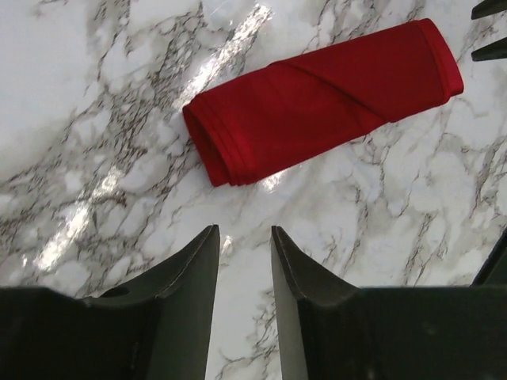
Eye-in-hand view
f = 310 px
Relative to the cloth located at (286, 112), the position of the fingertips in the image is lower.
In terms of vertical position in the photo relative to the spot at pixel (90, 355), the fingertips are further up.
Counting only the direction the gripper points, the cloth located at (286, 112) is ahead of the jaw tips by 116 mm.
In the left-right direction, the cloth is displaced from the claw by 30 mm to the right.
